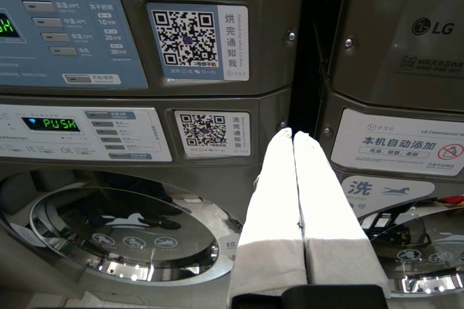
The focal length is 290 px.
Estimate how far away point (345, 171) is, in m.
0.460
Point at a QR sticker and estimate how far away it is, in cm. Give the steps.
Pixel: (212, 132)
Endpoints: (180, 134), (250, 133)
Span in the image = sqrt((250 - 180)**2 + (134 - 133)**2) = 70 px
Real span ~ 10.0 cm
Depth = focal length * real span / span in the image = 290 * 10.0 / 70 = 41.4 cm
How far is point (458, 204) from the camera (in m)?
0.522
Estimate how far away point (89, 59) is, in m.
0.321
